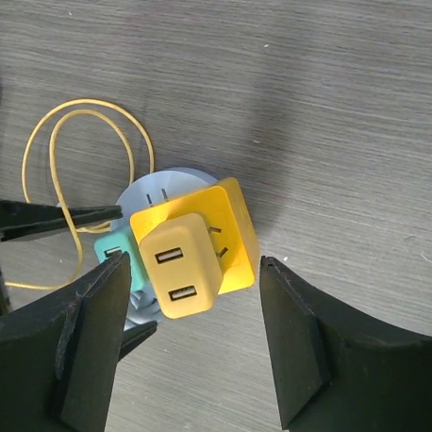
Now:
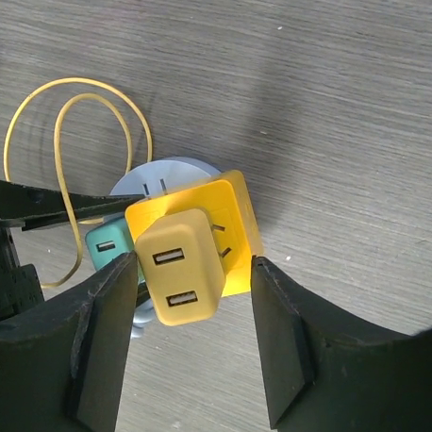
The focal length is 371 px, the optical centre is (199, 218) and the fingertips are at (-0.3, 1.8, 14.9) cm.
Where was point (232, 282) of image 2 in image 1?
[230, 278]
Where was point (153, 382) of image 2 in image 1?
[162, 384]
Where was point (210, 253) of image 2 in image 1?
[208, 252]
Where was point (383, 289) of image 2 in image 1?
[376, 284]
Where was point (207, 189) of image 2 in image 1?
[203, 195]
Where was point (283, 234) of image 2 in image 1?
[279, 236]
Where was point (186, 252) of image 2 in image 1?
[185, 251]
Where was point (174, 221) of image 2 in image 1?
[173, 224]
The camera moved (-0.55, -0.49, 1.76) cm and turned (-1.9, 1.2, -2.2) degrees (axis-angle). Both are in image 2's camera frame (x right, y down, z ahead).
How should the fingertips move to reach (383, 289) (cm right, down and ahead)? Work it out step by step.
Match in image 1: (376, 284)
Lens distortion: small
Corrected for the turn = (376, 284) rotated by (1.9, -1.2, 2.2) degrees = (363, 277)
Disparity in x = 363 - 383 = -20 px
Pixels from centre = 363 - 199 = 164 px
Depth = (focal length × move right - pixels from centre × move ahead) / disparity = (371 × (-0.55) - 164 × 1.76) / (-20) = (-204.05 - 288.64) / (-20) = -492.69 / (-20) = 24.6 cm
Right of the camera = (x - centre x) × depth / focal length = (383 - 199) × 24.6 / 371 = 12.2 cm
Down from the camera = (y - centre y) × depth / focal length = (289 - 218) × 24.6 / 371 = 4.7 cm
Offset = (right, down, depth) - fingertips = (12.2, 4.7, 24.6) - (-0.3, 1.8, 14.9) = (12.5, 2.9, 9.7) cm
Would the fingertips close on that exact spot? no
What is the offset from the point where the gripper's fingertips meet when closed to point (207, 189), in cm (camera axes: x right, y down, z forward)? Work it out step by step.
Match in image 1: (203, 195)
Lens distortion: small, but the shift is too small to rely on once the turn is undone
Depth by eye ≈ 18.0 cm
Right of the camera = (x - centre x) × depth / focal length = (207 - 199) × 18.0 / 371 = 0.4 cm
Down from the camera = (y - centre y) × depth / focal length = (189 - 218) × 18.0 / 371 = -1.4 cm
Offset = (right, down, depth) - fingertips = (0.4, -1.4, 18.0) - (-0.3, 1.8, 14.9) = (0.7, -3.2, 3.1) cm
Would the fingertips close on that exact spot? no
